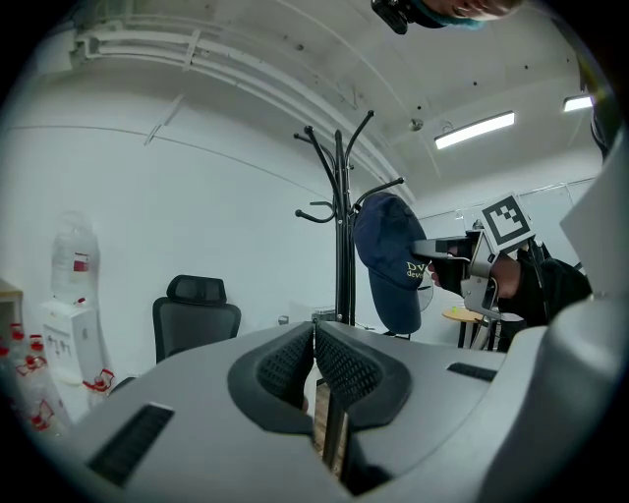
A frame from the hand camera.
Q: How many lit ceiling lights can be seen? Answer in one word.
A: Two
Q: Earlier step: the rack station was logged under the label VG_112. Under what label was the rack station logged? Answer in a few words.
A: Label VG_112
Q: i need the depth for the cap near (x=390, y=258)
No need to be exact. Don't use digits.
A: twenty-three centimetres
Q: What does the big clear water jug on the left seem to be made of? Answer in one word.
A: Plastic
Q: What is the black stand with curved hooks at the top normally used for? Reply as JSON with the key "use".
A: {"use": "hanging coats and hats"}
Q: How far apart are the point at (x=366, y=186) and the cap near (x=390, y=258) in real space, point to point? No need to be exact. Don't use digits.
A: three hundred one centimetres
